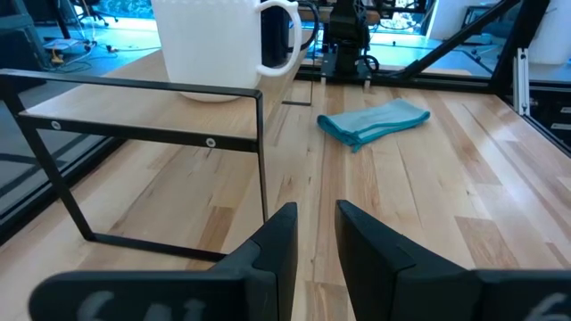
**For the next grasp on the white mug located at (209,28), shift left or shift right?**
left

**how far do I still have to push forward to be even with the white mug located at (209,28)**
13.4 centimetres

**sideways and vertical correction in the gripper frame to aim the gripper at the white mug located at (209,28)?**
left: 6.8 centimetres; up: 7.7 centimetres

